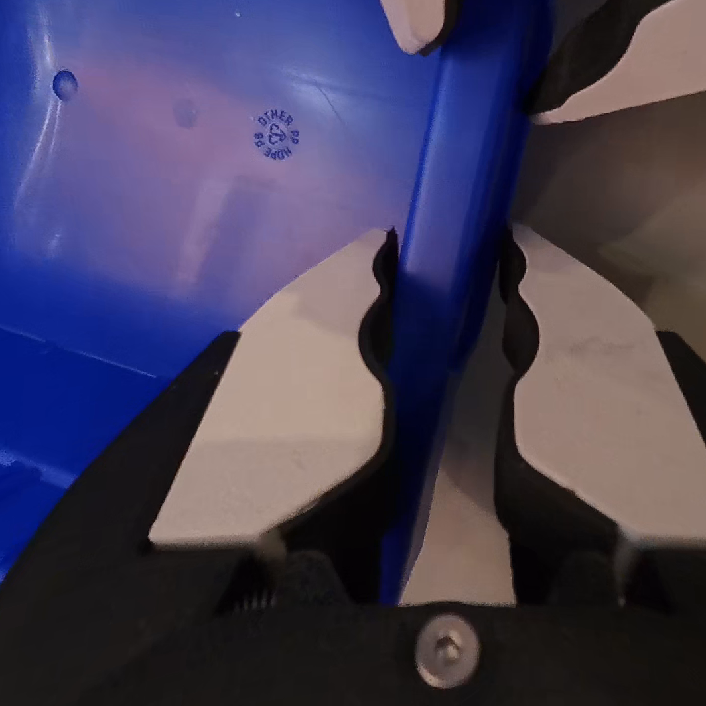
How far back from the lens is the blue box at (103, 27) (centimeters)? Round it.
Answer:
18 cm
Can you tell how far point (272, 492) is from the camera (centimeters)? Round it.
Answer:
7 cm
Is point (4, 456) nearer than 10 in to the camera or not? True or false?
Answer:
true
